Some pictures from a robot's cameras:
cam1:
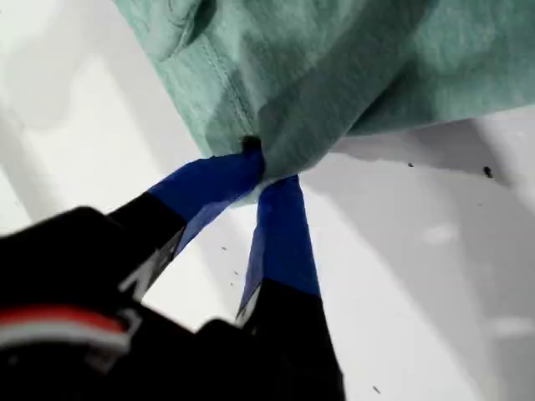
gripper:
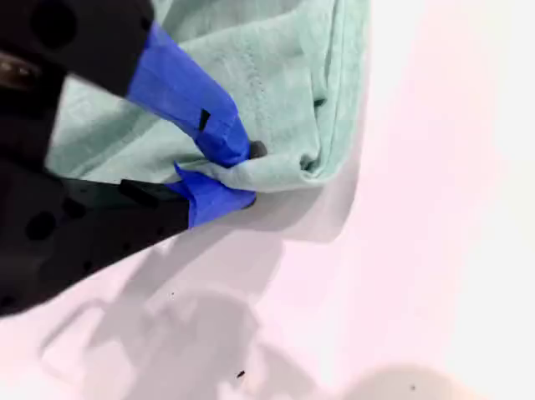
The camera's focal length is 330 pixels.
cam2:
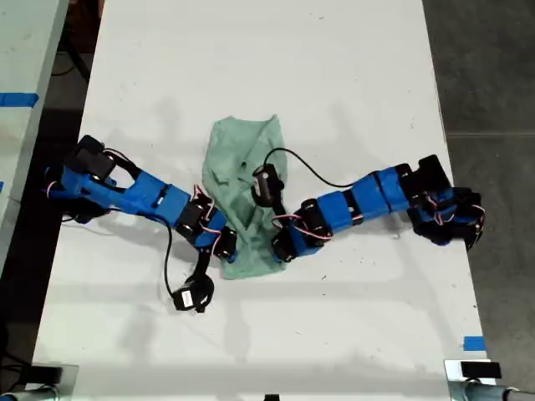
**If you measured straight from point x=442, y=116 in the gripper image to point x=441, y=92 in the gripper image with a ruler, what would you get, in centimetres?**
Approximately 1.3 cm.

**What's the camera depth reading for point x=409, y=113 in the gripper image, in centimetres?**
About 17.5 cm from the camera.

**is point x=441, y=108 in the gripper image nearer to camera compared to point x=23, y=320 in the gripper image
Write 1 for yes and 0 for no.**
1

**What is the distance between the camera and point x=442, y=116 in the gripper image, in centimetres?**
Roughly 17.0 cm from the viewpoint.

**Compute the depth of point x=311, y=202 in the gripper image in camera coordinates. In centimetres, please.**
Its depth is about 17.9 cm.

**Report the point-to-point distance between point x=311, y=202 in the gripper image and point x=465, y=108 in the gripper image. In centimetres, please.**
About 9.2 cm, straight-line.

